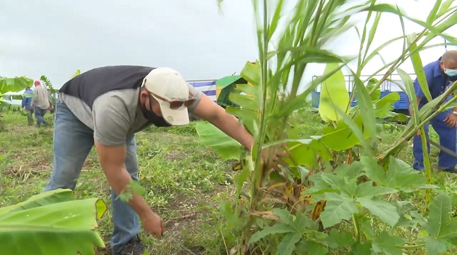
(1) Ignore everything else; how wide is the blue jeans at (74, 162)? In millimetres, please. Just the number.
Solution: 520
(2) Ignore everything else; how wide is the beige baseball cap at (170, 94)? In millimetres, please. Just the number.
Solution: 156
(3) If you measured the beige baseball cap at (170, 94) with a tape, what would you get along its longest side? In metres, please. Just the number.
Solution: 0.274
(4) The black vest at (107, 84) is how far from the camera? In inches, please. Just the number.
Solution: 95.4
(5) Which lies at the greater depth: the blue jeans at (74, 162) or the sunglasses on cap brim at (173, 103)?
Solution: blue jeans
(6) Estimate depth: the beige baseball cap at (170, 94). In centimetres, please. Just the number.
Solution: 225.0
